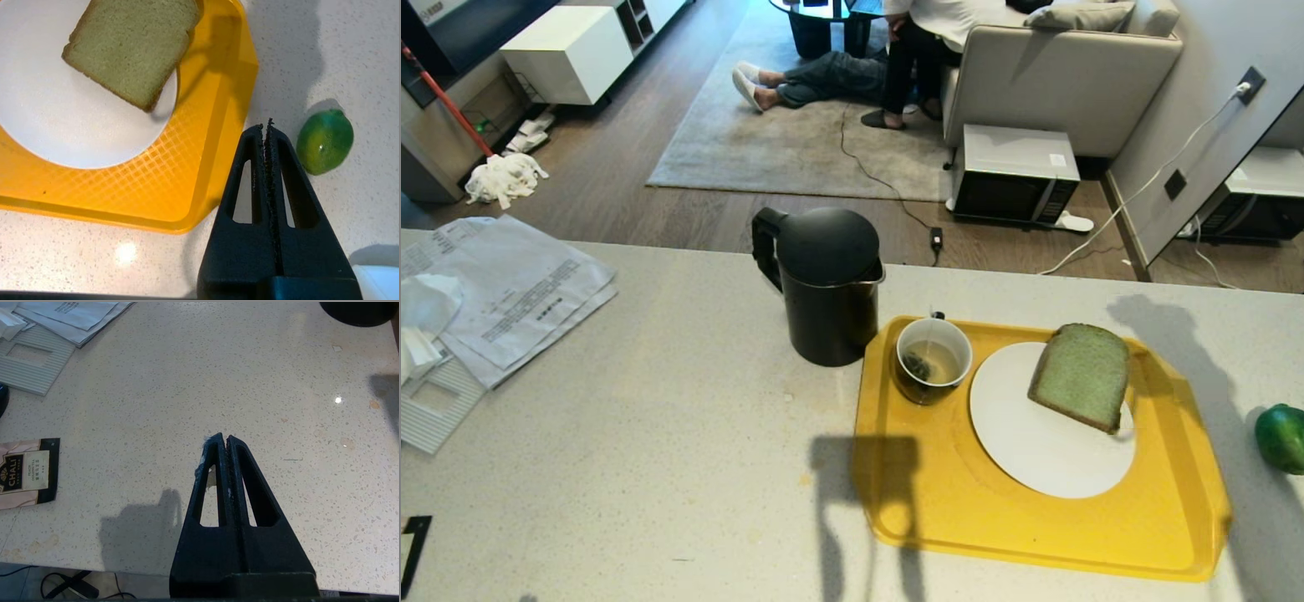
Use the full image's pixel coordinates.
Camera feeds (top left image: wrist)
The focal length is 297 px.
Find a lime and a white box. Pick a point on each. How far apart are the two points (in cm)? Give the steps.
Lime: pixel (324, 142), depth ≈ 33.8 cm
White box: pixel (398, 285), depth ≈ 39.6 cm
Gap across the image ≈ 22.8 cm
Depth gap = 39.6 - 33.8 = 5.8 cm
Straight-line distance = √(gap across the image² + depth gap²) = √(22.8² + 5.8²) = 23.5 cm
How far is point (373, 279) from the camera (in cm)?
40.6
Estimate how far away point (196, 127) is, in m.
0.370
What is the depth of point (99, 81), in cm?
31.5
